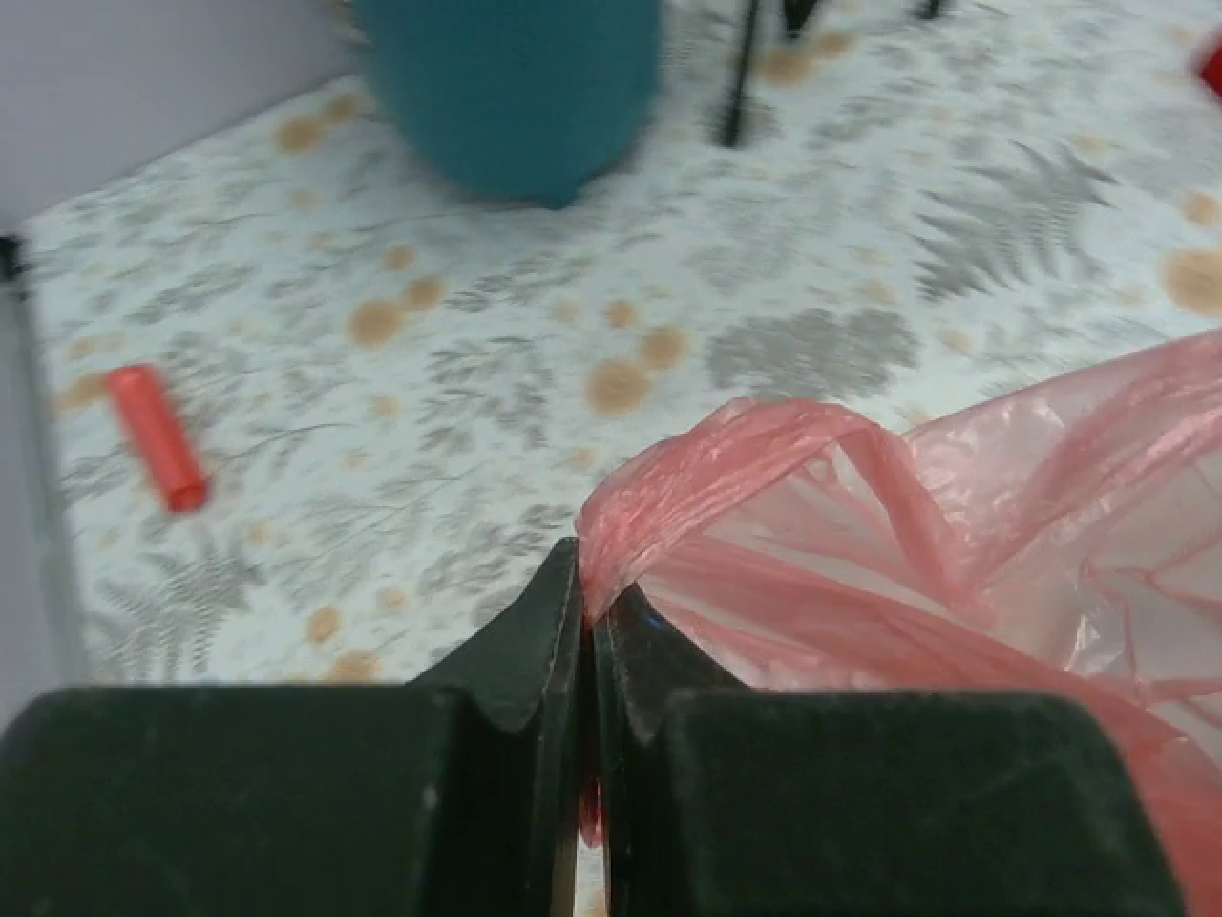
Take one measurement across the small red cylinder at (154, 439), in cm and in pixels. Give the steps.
True size ≈ 3.3 cm
Edge pixels: (134, 449), (181, 428)
Apparent size = √((181 - 134)² + (449 - 428)²) = 51 px
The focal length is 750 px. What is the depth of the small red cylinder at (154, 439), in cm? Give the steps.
Depth = focal length · true size / apparent size = 750 · 3.3 / 51 = 48.5 cm
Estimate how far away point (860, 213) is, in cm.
50.5
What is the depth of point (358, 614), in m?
0.458
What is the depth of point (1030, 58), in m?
0.529
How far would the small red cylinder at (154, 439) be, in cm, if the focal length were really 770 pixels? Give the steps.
Depth = focal length · true size / apparent size = 770 · 3.3 / 51 = 49.8 cm
